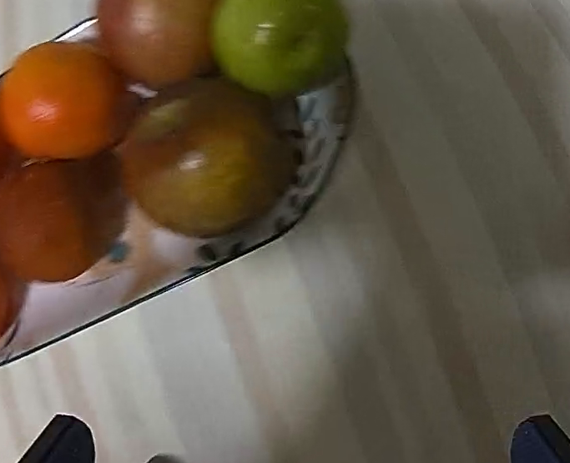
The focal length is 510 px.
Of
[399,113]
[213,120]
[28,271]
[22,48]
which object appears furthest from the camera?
[22,48]

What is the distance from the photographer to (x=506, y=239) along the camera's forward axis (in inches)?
8.20

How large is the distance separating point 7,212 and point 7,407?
117 millimetres

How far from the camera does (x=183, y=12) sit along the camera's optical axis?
7.57 inches

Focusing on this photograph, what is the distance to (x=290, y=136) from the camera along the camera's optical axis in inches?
7.95

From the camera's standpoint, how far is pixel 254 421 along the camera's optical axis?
213 mm

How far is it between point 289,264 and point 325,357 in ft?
0.143

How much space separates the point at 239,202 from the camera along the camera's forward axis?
0.185 m

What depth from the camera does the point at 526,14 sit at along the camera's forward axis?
22.8 centimetres

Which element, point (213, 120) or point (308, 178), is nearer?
point (213, 120)

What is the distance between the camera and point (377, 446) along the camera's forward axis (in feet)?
0.658

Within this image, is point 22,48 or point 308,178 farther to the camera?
point 22,48

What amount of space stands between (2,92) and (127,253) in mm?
97

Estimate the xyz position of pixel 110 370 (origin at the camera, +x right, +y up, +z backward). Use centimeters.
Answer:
(-8.5, -6.6, -23.0)

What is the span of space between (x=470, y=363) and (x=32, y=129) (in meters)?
0.213

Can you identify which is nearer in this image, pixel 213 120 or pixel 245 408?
pixel 213 120

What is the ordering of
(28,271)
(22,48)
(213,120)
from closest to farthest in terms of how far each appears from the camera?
(213,120)
(28,271)
(22,48)

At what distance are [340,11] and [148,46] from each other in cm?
7.8

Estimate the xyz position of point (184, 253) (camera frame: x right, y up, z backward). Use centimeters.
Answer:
(-4.3, -0.9, -21.6)

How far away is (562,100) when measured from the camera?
8.50 inches

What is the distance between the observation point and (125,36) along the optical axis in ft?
0.633

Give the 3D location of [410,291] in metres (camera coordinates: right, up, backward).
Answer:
(0.053, -0.025, -0.212)

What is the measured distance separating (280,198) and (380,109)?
0.068m
